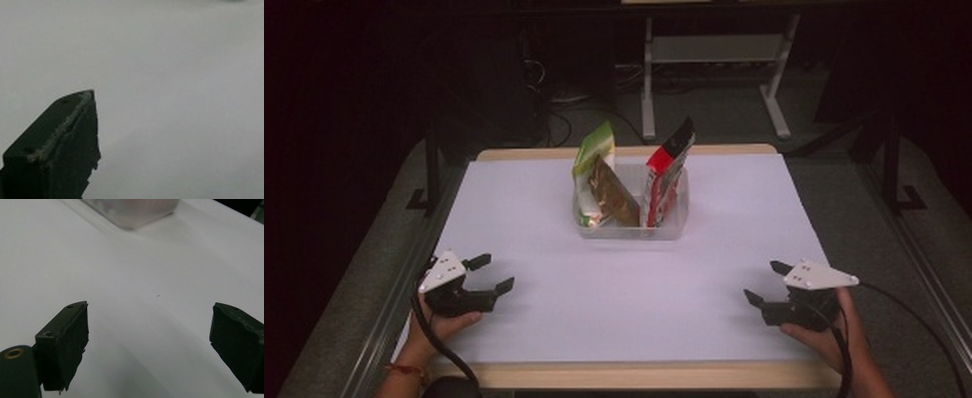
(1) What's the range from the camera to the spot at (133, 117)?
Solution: 7.3 in
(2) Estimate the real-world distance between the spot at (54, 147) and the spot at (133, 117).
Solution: 4.5 in
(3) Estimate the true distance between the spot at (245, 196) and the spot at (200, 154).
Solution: 1.2 in
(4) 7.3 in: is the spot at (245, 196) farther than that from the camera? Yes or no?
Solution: No
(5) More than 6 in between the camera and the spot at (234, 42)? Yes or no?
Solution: Yes
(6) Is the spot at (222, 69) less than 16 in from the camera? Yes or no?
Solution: Yes
